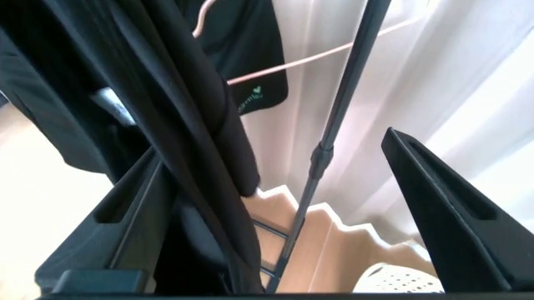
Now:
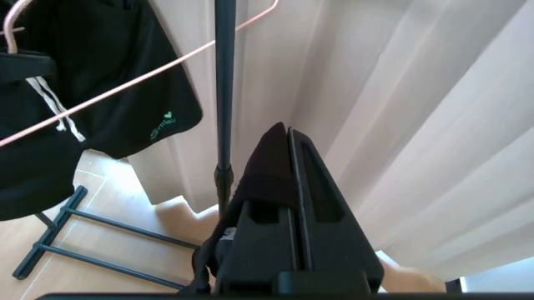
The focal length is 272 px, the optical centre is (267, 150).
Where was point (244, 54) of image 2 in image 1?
[352, 31]
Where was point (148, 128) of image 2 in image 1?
[238, 102]
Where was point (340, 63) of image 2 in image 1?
[463, 46]
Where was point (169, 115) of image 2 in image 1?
[258, 90]
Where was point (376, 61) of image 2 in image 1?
[516, 44]
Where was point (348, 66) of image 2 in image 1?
[473, 49]
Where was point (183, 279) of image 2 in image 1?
hidden
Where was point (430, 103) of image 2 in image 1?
out of view
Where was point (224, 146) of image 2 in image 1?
[332, 124]
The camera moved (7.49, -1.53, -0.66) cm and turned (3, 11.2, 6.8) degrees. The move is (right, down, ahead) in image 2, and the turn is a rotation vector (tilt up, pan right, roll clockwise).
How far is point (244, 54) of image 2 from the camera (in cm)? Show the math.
Same point in image 1: (352, 31)
Lens distortion: small
Without the rotation = (352, 31) rotated by (-3, -11.2, -6.8) degrees = (282, 46)
Disparity in x = 282 - 244 = 38 px
Pixels from centre = 282 - 267 = 15 px
Depth = (focal length * move right - pixels from centre * move ahead) / disparity = (272 * 7.49 - 15 * (-0.66)) / 38 = (2037.28 - (-9.9)) / 38 = 2047.18 / 38 = 53.9 cm
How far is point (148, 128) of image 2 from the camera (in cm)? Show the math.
Same point in image 1: (238, 102)
Lens distortion: small
Without the rotation = (238, 102) rotated by (-3, -11.2, -6.8) degrees = (178, 122)
Disparity in x = 178 - 148 = 30 px
Pixels from centre = 178 - 267 = -89 px
Depth = (focal length * move right - pixels from centre * move ahead) / disparity = (272 * 7.49 - (-89) * (-0.66)) / 30 = (2037.28 - 58.74) / 30 = 1978.54 / 30 = 66.0 cm
